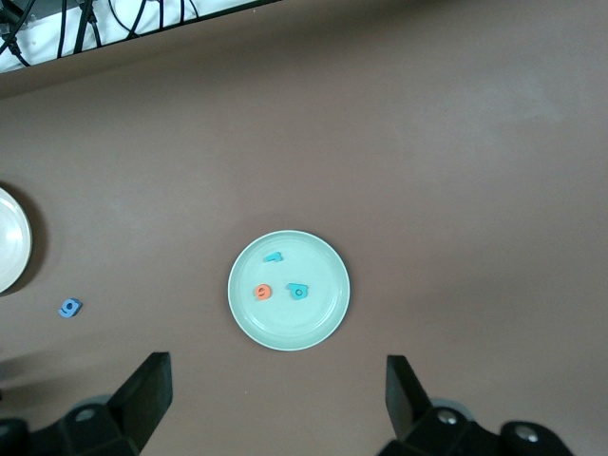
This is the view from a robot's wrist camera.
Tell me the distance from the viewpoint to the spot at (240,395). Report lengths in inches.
24.9 in.
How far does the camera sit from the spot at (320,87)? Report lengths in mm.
615 mm.
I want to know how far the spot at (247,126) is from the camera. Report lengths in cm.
61.5 cm.
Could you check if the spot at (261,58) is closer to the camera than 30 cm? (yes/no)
No.
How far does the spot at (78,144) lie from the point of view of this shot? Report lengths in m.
0.612 m.
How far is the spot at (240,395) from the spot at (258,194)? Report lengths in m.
0.348 m.
